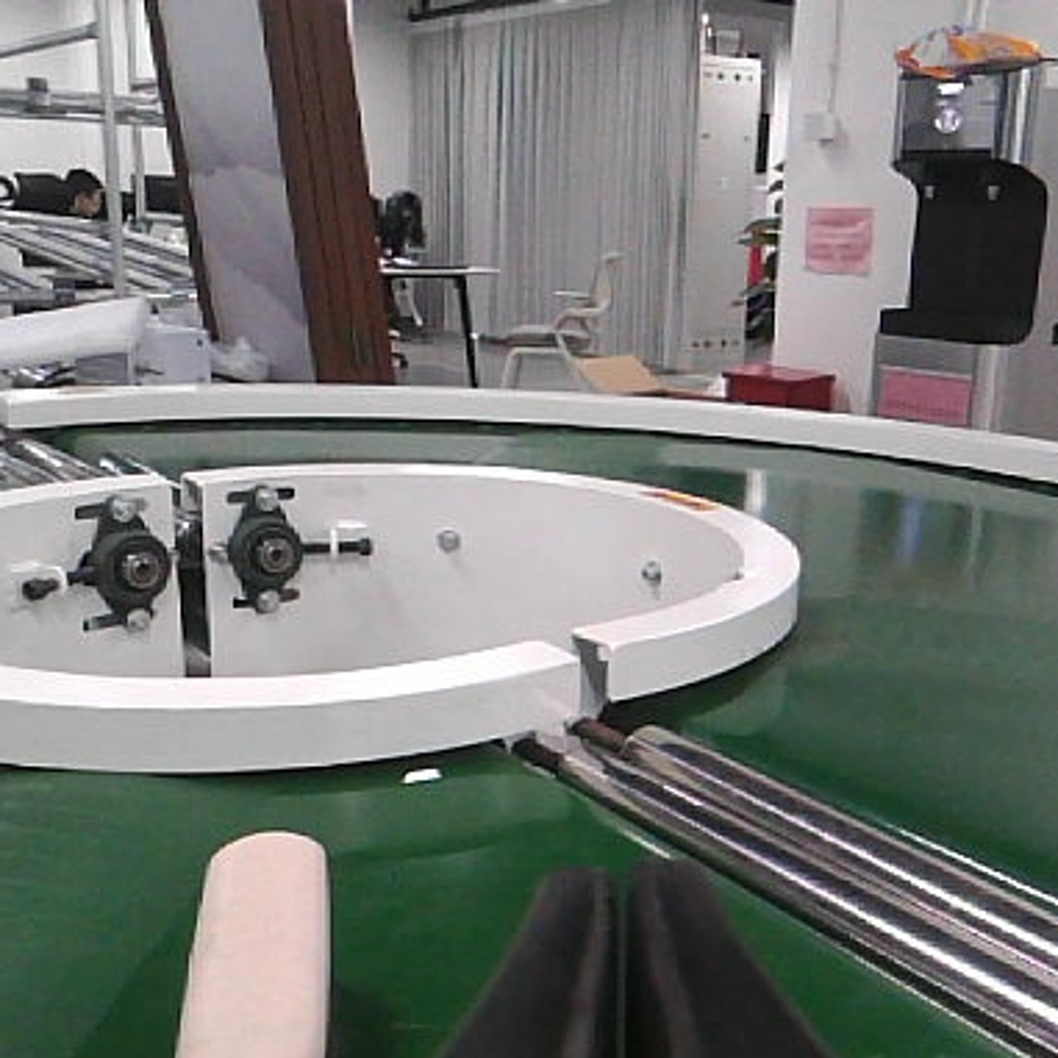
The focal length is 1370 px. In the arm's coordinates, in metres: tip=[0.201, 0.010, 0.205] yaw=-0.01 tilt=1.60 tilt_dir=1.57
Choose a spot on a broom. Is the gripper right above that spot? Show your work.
Broom: pixel (254, 1014)
Where the gripper would land: below the image
Gap right in the image ≈ -0.085 m
Gap up in the image ≈ 0.199 m
Image right, in the arm's axes = (cos(yaw), sin(yaw)) = (cos(-0.01), sin(-0.01)) = (1.000, -0.010)
Image up, in the arm's axes = (-sin(yaw), cos(yaw)) = (0.010, 1.000)
Move = gap right × image right + gap up × image up = -0.085 × (1.000, -0.010) + 0.199 × (0.010, 1.000) = (-0.083, 0.200) m
Target = tip + move = (0.201, 0.010) + (-0.083, 0.200) = (0.118, 0.210) m
Length of the move = √((-0.083)² + 0.200²) = 0.217 m
Lined up (within 0.02 m)? 0.217 ≥ 0.02, so no
